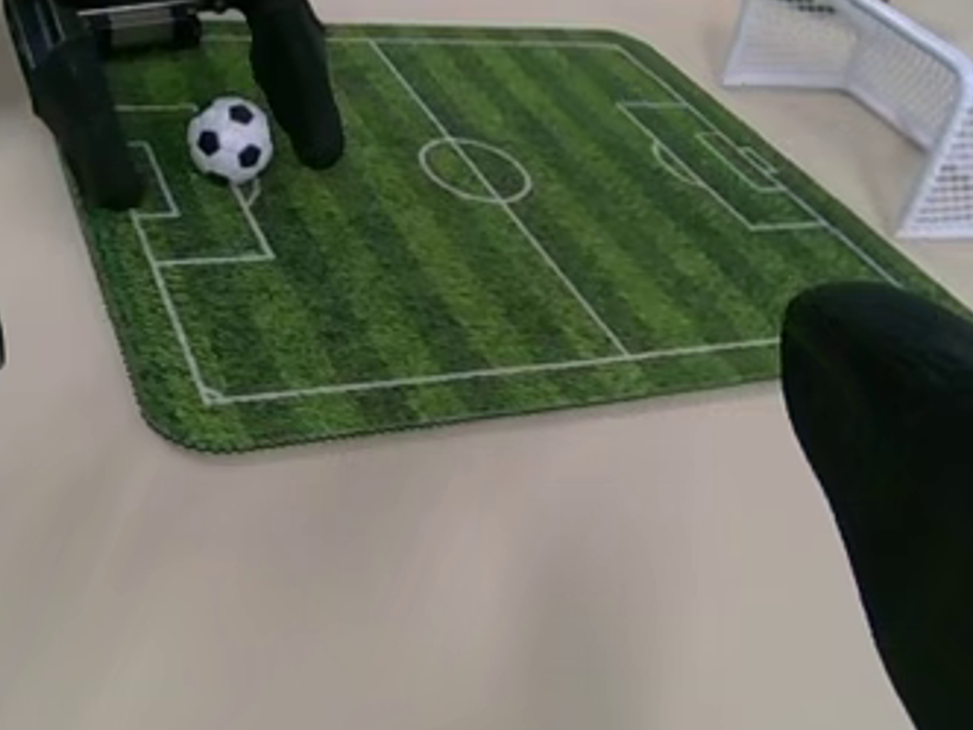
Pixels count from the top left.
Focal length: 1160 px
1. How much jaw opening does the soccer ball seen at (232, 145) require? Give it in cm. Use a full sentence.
To grasp the soccer ball seen at (232, 145), the gripper must open about 2.2 cm.
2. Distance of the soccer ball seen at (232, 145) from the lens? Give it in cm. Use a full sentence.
The camera sees the soccer ball seen at (232, 145) at a depth of 31.0 cm.
